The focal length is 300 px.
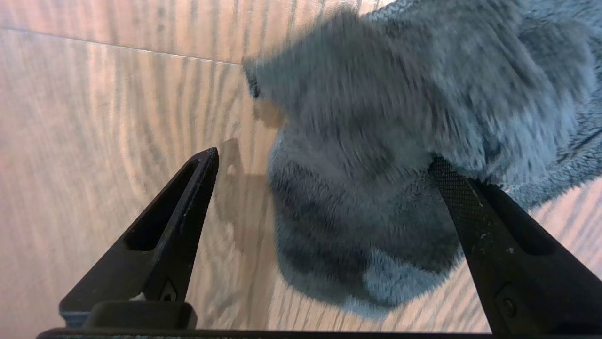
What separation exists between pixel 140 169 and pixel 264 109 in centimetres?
7.9

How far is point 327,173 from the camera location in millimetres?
132

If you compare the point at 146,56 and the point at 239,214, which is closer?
the point at 146,56

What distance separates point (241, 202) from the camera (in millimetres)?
167

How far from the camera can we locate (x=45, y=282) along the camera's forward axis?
21.7cm

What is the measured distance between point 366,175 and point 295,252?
7.0 centimetres

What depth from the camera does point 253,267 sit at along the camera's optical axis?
185mm

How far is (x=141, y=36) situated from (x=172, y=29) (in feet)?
0.05

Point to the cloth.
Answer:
(400,93)

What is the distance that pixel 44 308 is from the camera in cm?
23.1

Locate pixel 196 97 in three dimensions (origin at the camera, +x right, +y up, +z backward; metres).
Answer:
(-0.049, 0.033, -0.146)

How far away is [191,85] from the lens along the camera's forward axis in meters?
0.14

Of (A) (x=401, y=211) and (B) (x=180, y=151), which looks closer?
(A) (x=401, y=211)

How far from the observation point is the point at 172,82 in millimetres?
144

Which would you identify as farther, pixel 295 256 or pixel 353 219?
pixel 295 256

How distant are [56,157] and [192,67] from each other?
0.333 feet

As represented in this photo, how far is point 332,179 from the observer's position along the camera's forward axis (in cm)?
13.3

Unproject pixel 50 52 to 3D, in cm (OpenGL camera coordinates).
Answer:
(-12.0, 5.4, -14.6)
